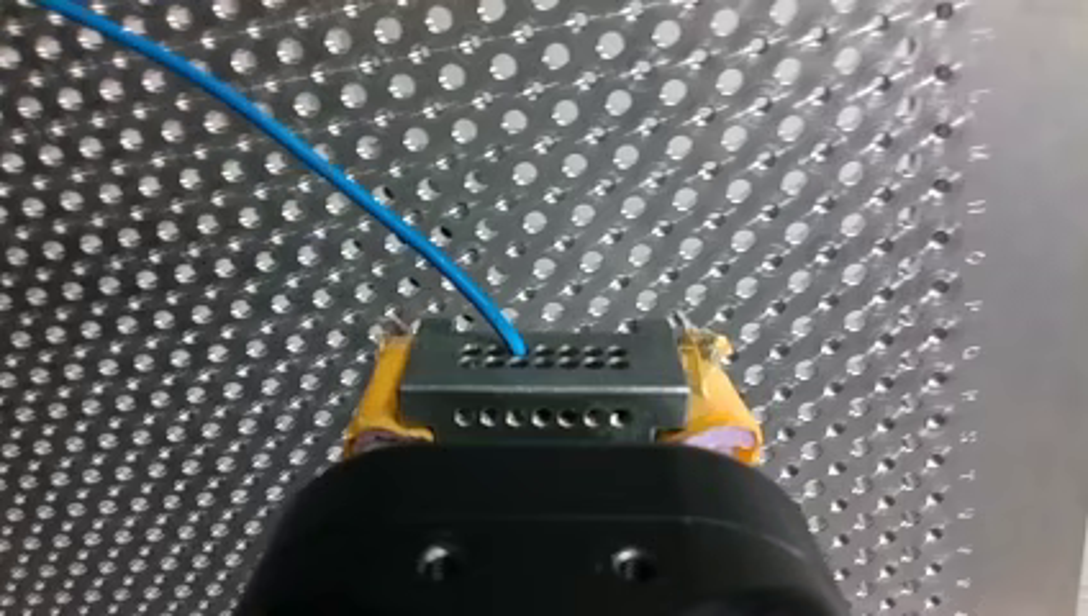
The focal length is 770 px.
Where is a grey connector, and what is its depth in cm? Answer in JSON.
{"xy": [540, 378], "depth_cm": 11.4}
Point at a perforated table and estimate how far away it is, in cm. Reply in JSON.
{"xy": [771, 193], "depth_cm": 29.7}
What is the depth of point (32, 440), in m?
0.40
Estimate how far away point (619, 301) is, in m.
0.33
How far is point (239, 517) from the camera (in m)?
0.41
